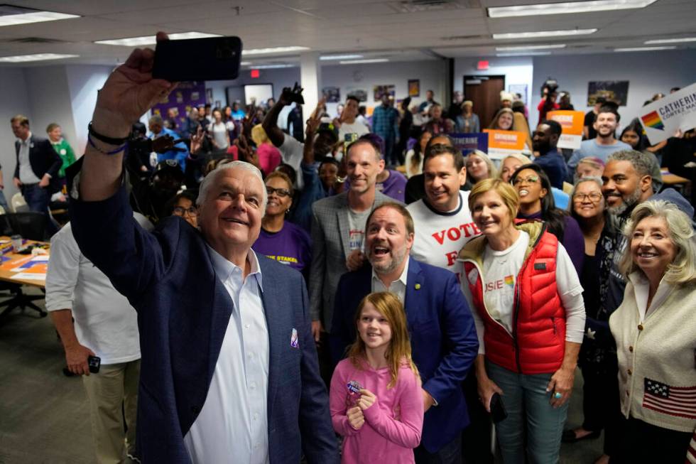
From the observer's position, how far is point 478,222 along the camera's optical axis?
7.68 ft

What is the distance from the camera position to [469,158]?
410 cm

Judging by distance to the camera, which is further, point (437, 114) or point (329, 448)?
point (437, 114)

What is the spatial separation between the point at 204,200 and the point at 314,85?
10148 mm

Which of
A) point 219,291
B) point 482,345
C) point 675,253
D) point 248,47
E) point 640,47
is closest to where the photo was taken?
point 219,291

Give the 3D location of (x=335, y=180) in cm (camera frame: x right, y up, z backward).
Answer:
(-11, 46, -421)

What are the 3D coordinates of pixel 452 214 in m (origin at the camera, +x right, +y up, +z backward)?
(0.60, 0.10, -2.73)

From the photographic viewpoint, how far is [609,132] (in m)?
5.27

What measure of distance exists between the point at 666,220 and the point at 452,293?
976mm

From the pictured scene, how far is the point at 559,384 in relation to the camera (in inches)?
90.0

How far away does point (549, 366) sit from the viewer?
2301 millimetres

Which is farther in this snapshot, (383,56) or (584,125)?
(383,56)

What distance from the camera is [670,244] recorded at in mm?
2057

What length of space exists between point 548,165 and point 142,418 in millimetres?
4229

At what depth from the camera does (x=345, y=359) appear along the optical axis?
2098mm

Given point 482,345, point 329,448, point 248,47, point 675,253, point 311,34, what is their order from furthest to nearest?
point 248,47 → point 311,34 → point 482,345 → point 675,253 → point 329,448

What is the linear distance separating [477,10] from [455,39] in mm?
3883

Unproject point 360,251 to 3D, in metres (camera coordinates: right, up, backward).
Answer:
(0.06, -0.10, -2.38)

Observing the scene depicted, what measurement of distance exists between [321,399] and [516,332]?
1.14 metres

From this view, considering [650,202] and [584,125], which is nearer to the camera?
[650,202]

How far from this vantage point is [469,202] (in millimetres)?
2453

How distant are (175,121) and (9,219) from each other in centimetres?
918

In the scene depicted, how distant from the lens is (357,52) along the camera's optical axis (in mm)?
11180
